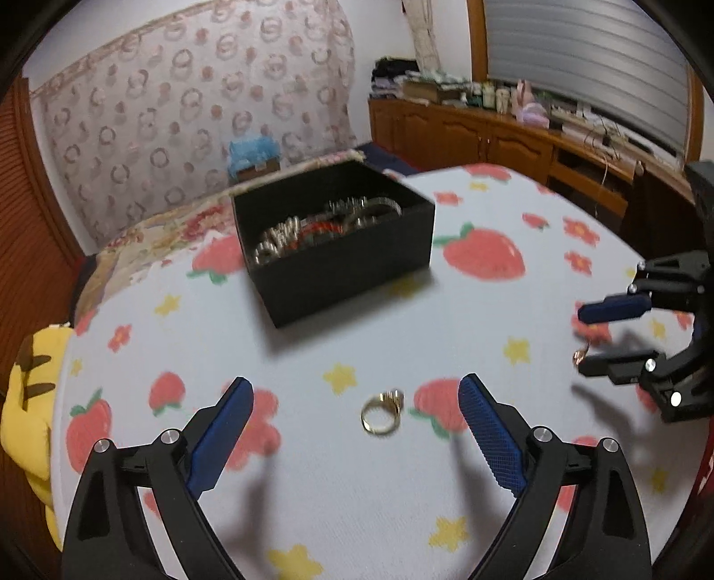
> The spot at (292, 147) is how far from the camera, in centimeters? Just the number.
176.8
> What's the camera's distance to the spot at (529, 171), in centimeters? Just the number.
100.5
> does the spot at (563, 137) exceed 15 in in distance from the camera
Yes.
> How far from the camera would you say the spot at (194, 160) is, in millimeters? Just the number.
1476
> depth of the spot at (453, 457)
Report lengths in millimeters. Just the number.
118
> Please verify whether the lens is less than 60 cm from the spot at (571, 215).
Yes.
